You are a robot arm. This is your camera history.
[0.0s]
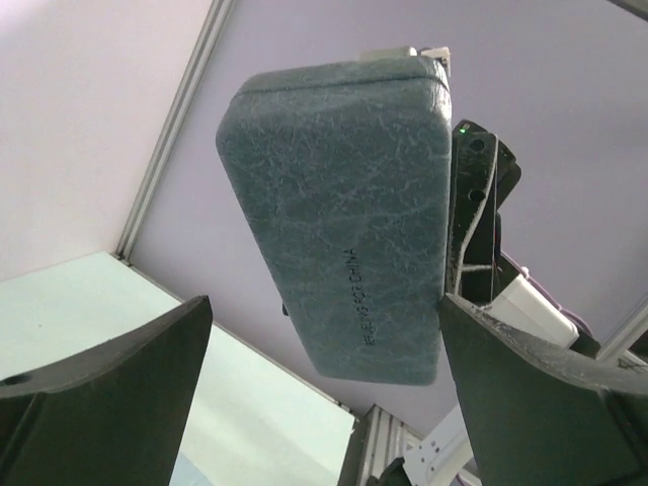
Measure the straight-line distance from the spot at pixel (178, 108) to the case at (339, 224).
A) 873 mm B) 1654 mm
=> A) 873 mm
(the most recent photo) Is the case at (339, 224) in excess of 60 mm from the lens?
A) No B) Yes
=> B) Yes
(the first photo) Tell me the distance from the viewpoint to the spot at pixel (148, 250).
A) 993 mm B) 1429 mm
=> A) 993 mm
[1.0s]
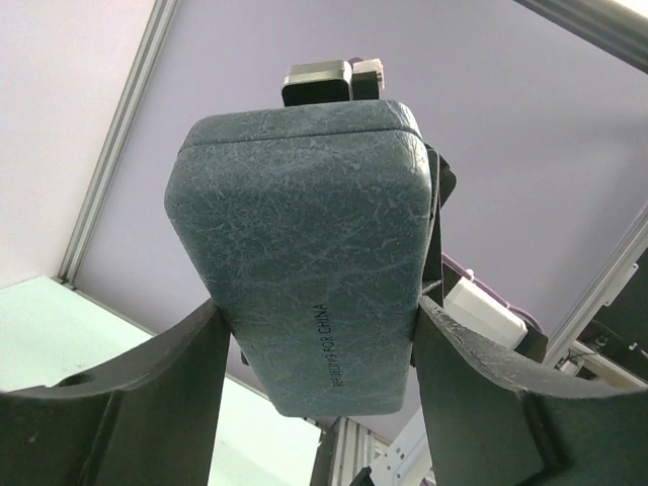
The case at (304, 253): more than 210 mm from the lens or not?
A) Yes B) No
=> B) No
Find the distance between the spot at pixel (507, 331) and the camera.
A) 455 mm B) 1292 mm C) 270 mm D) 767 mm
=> A) 455 mm
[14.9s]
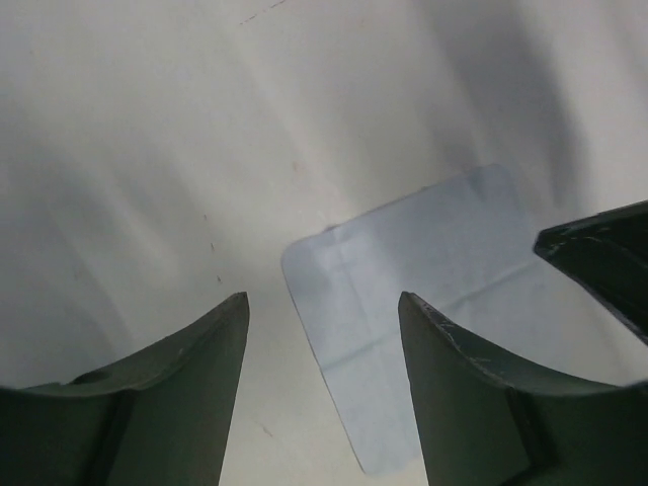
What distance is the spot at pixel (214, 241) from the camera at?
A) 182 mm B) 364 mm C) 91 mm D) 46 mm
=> A) 182 mm
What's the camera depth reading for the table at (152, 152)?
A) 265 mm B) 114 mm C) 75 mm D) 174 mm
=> D) 174 mm
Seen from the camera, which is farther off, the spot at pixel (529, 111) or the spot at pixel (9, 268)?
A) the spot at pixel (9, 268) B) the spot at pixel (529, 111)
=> B) the spot at pixel (529, 111)
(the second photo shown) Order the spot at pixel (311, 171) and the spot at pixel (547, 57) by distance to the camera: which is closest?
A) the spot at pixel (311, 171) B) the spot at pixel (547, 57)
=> A) the spot at pixel (311, 171)
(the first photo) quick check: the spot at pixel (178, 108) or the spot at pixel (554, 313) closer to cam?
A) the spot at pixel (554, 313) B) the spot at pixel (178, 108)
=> A) the spot at pixel (554, 313)
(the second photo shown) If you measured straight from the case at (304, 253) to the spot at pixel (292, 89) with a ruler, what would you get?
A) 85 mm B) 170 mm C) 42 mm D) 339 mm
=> B) 170 mm
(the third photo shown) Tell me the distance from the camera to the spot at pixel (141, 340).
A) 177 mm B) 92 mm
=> A) 177 mm
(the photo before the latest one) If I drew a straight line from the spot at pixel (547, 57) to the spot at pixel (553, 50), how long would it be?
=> 15 mm
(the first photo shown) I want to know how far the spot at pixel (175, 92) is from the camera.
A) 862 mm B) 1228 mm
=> A) 862 mm
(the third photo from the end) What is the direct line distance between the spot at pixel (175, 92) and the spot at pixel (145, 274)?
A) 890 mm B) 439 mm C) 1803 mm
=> B) 439 mm
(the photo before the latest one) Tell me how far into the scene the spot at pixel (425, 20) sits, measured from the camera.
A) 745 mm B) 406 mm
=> A) 745 mm
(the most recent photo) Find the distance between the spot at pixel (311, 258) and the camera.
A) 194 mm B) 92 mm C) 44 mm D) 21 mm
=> A) 194 mm
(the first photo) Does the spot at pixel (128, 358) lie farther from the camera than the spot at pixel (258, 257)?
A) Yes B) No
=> B) No
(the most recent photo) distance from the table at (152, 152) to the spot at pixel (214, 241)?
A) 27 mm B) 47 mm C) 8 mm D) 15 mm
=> B) 47 mm
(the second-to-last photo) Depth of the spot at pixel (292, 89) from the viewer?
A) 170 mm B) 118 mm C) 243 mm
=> C) 243 mm
